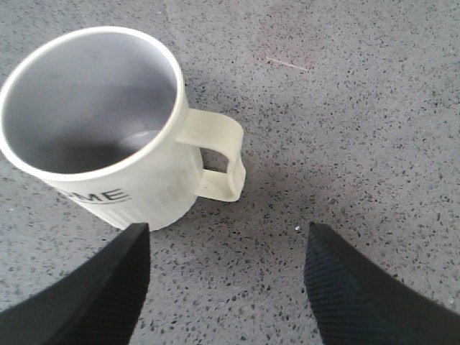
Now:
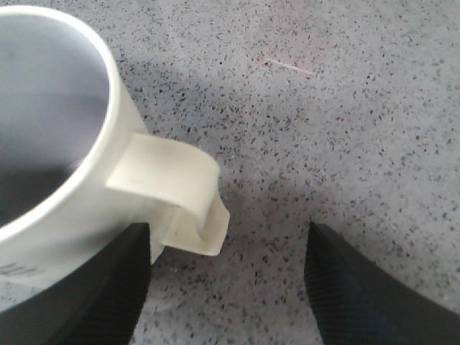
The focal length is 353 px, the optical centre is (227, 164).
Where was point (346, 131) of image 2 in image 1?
[331, 113]
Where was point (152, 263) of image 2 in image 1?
[187, 210]
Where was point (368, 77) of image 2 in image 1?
[348, 71]
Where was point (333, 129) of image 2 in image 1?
[321, 111]
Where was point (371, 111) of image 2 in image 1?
[350, 98]
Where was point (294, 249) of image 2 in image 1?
[292, 199]
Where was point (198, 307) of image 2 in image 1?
[223, 240]
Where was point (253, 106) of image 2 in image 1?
[259, 95]
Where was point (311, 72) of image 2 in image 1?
[304, 68]
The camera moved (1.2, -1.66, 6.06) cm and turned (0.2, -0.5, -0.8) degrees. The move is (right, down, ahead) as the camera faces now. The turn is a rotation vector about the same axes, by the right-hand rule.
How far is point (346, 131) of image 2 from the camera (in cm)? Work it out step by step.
Same point in image 1: (331, 113)
Lens distortion: small
With the camera's turn undone = (331, 113) rotated by (-0.2, 0.5, 0.8) degrees = (335, 116)
Parallax in y = 116 − 131 = -15 px
Pixels from centre = 116 − 164 = -48 px
Depth = (focal length × move down − pixels from centre × move ahead) / parallax = (353 × (-1.66) − (-48) × 6.06) / (-15) = (-585.98 − (-290.88)) / (-15) = -295.1 / (-15) = 19.7 cm
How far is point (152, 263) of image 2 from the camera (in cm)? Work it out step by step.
Same point in image 1: (187, 210)
Lens distortion: small
With the camera's turn undone = (187, 210) rotated by (-0.2, 0.5, 0.8) degrees = (189, 211)
Parallax in y = 211 − 263 = -52 px
Pixels from centre = 211 − 164 = 47 px
Depth = (focal length × move down − pixels from centre × move ahead) / parallax = (353 × (-1.66) − 47 × 6.06) / (-52) = (-585.98 − 284.82) / (-52) = -870.8 / (-52) = 16.7 cm
